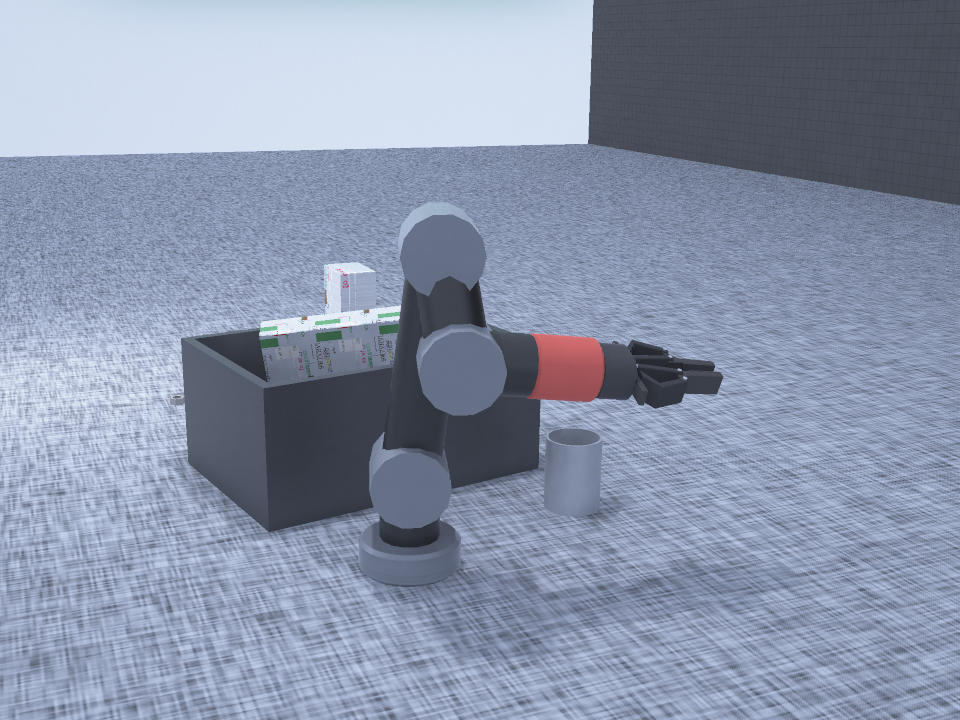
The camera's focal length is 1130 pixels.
(1) Would you say the spot at pixel column 173, row 639 lies more than 180 cm from where the camera is?
1: No 2: Yes
Solution: 1: No
(2) The box seen at column 328, row 343 — depth?
1: 138 cm 2: 284 cm
Solution: 1: 138 cm
(3) Does the spot at pixel column 265, row 499 lie farther from the camera than the spot at pixel column 942, row 290?
1: Yes 2: No
Solution: 2: No
(4) The spot at pixel column 856, row 505 is how far from the camera?
1: 32 cm 2: 137 cm 3: 66 cm 4: 15 cm
Solution: 2: 137 cm
(5) Range to the spot at pixel column 117, row 615?
1: 109 cm 2: 63 cm 3: 186 cm
Solution: 1: 109 cm
